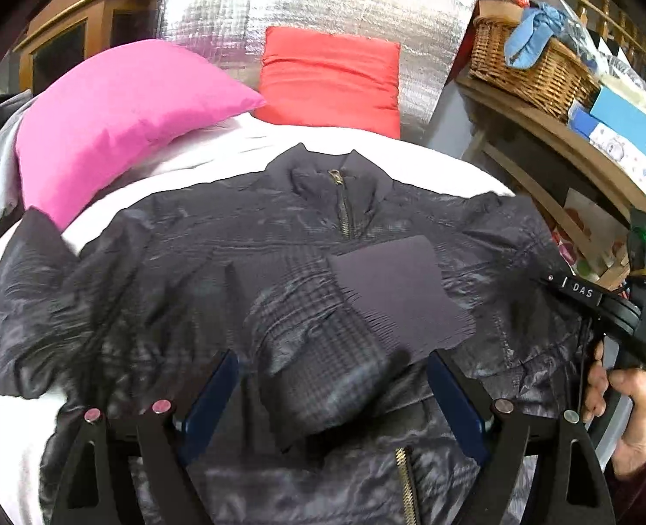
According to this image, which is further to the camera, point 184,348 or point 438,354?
point 184,348

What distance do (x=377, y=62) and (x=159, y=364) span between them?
0.84m

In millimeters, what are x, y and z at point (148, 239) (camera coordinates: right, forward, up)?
(-156, 200, 23)

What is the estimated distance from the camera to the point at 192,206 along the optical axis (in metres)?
0.25

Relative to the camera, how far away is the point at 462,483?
0.10 meters

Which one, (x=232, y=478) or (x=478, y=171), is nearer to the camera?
(x=232, y=478)

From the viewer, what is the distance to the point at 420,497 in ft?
0.33

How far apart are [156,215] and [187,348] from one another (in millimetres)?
147

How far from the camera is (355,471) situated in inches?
4.30

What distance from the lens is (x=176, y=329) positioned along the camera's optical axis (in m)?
0.16

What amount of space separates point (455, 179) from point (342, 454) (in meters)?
0.55

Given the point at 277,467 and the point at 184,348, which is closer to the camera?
the point at 277,467

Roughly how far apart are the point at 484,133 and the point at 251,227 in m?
1.03

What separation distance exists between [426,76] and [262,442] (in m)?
0.99

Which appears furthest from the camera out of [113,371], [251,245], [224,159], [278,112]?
[278,112]

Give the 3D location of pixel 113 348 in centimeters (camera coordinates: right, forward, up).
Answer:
(-14.3, 13.1, -5.5)

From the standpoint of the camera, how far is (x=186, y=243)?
209mm

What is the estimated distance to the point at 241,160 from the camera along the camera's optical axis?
1.211 feet

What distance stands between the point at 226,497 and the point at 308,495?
4.4cm

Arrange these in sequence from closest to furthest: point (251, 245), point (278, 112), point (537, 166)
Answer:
point (251, 245) < point (278, 112) < point (537, 166)

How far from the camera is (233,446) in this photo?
4.47 inches

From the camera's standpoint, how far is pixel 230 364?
9.7cm

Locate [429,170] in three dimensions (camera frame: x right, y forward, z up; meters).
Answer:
(0.217, 0.492, 0.191)
